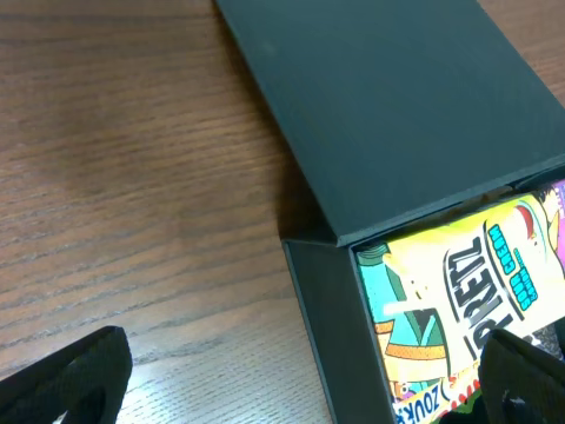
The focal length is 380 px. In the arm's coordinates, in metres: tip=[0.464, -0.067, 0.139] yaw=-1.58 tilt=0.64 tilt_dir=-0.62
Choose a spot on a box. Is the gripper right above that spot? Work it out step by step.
Box: at (423, 121)
Spot straight below the gripper: (204, 279)
Offset right in the image ≈ 0.108 m
Offset up in the image ≈ 0.093 m
Image right, in the arm's axes = (cos(yaw), sin(yaw)) = (cos(-1.58), sin(-1.58)) = (-0.009, -1.000)
Image up, in the arm's axes = (-sin(yaw), cos(yaw)) = (1.000, -0.009)
Move = offset right × image right + offset up × image up = 0.108 × (-0.009, -1.000) + 0.093 × (1.000, -0.009) = (0.092, -0.109) m
Goal = tip + move = (0.464, -0.067) + (0.092, -0.109) = (0.556, -0.176) m
Distance to move = √(0.092² + (-0.109)²) = 0.143 m
Lined up (within 0.02 m)? 0.143 ≥ 0.02, so no
